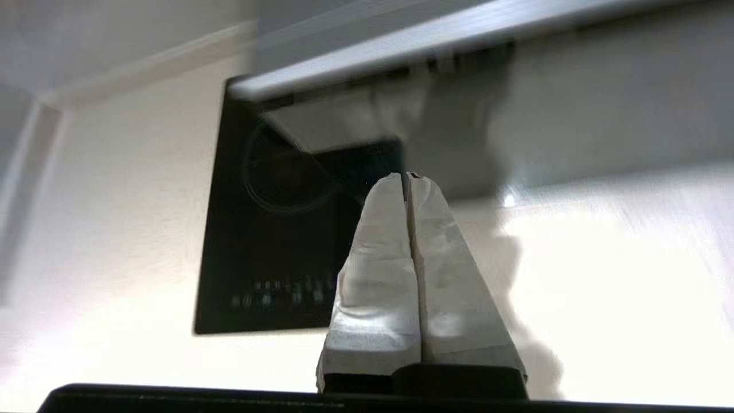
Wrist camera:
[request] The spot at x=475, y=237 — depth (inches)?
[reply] 15.8 inches
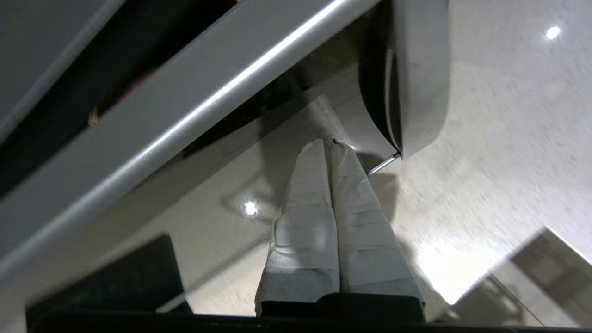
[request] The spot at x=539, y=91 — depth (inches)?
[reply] 11.7 inches
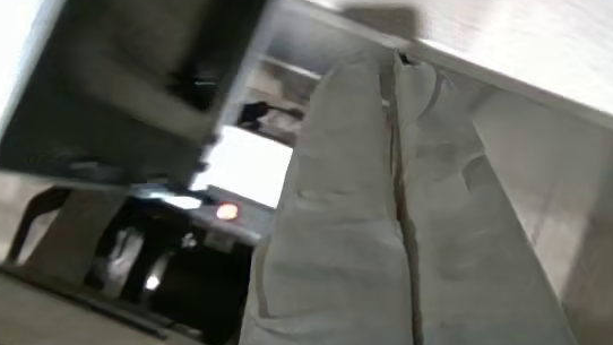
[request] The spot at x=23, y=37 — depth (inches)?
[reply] 6.9 inches
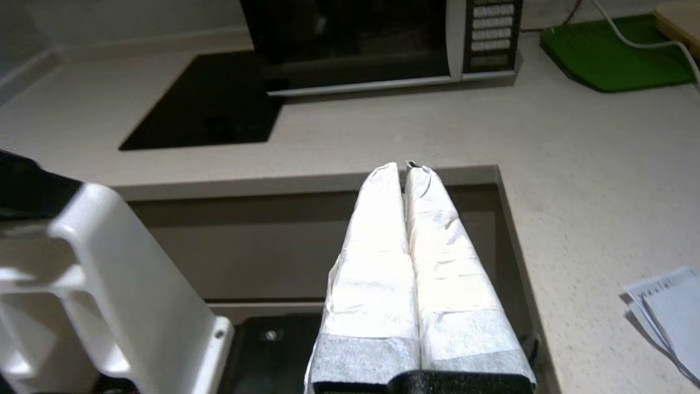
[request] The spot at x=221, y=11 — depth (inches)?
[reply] 43.5 inches
